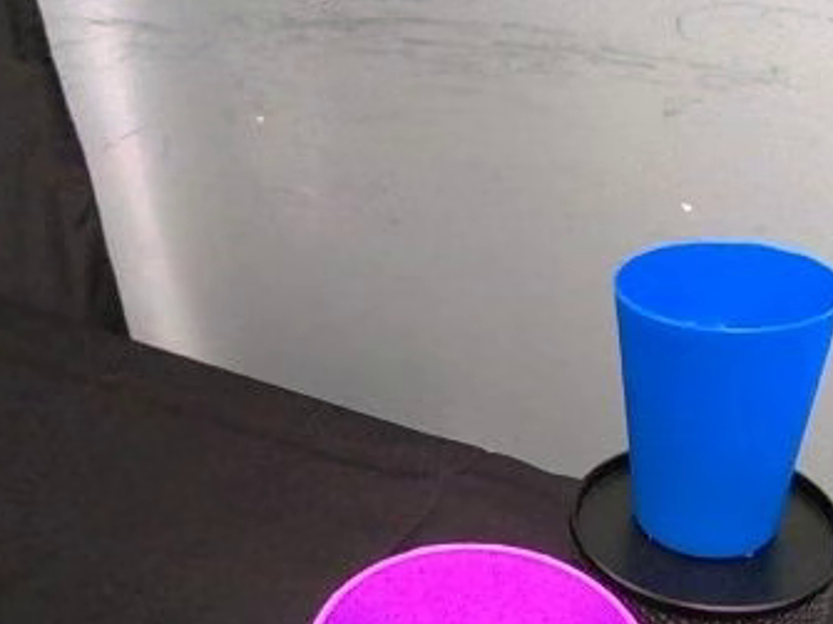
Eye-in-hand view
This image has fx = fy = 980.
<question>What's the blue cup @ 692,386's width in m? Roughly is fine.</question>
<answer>Best guess: 0.05 m.</answer>
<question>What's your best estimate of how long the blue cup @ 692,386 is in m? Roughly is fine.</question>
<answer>Around 0.10 m long.</answer>
